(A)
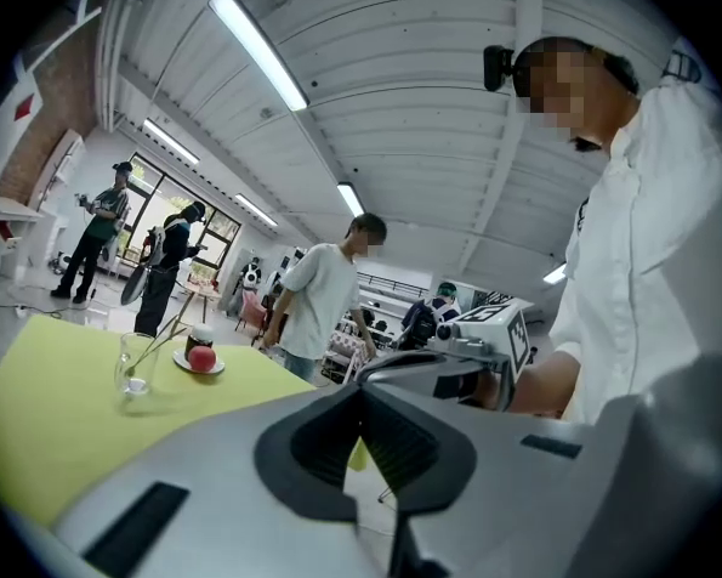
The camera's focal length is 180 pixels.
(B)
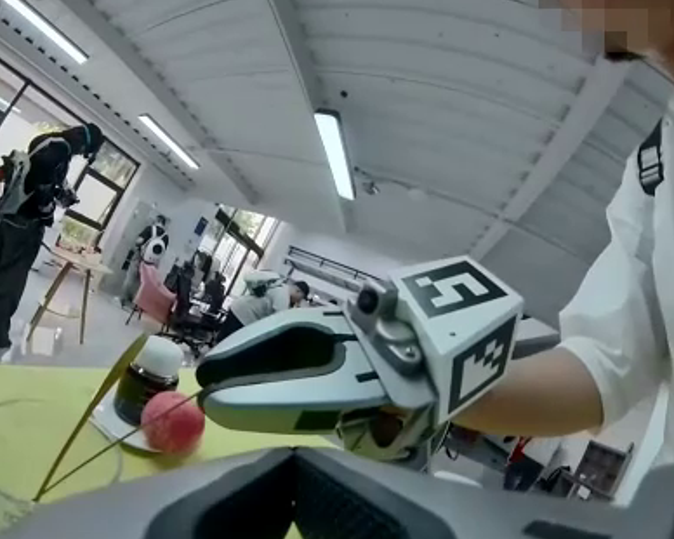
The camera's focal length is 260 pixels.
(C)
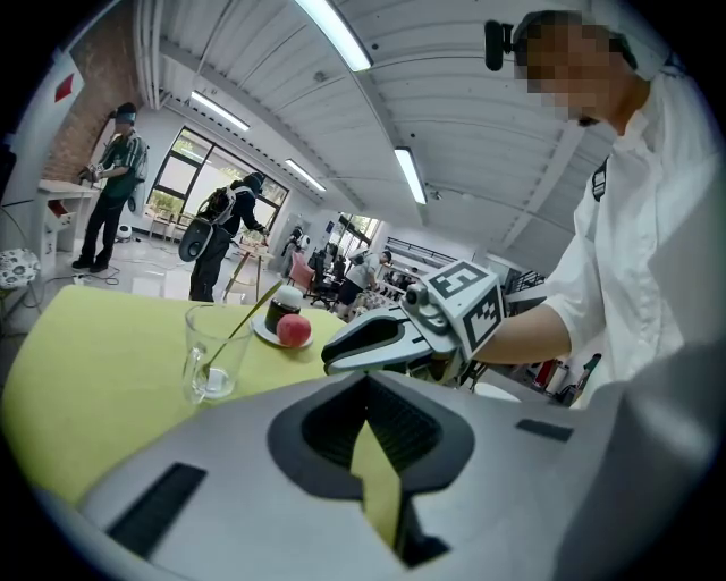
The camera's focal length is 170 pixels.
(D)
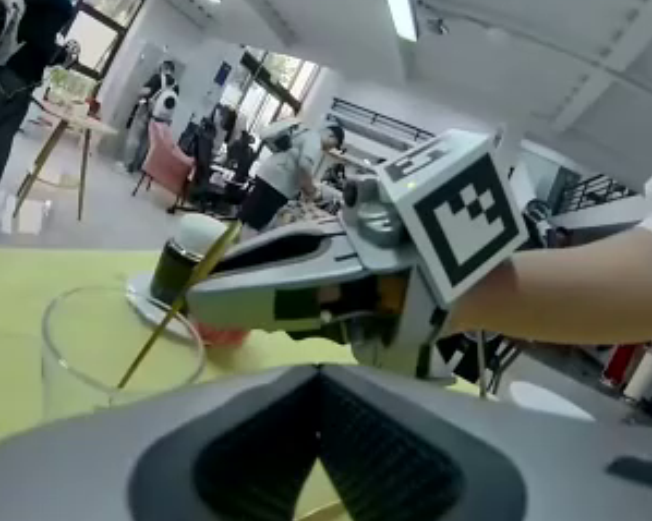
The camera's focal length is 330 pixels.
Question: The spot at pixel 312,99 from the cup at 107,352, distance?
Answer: About 14 ft

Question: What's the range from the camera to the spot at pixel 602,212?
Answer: About 15 ft

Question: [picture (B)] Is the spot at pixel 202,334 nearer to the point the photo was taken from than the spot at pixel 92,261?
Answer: No

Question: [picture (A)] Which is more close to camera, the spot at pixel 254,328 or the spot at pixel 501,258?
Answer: The spot at pixel 501,258

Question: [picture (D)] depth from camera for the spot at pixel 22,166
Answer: About 7 ft

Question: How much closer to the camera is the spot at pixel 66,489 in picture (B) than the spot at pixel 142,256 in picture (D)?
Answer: 1 ft

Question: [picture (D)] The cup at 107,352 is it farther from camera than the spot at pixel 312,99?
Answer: No

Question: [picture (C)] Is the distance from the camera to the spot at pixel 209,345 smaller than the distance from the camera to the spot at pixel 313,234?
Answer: Yes

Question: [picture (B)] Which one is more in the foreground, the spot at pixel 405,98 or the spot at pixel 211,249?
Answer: The spot at pixel 405,98

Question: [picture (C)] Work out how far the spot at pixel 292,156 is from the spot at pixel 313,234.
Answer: About 8 ft

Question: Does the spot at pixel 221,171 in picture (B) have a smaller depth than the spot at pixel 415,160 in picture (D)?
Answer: No

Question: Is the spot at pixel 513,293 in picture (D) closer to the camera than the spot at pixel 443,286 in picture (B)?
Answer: No

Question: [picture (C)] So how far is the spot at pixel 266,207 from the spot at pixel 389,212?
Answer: About 11 ft

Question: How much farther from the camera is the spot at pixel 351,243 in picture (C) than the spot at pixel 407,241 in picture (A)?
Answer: 4 ft

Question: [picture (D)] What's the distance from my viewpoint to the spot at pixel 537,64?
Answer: About 8 ft

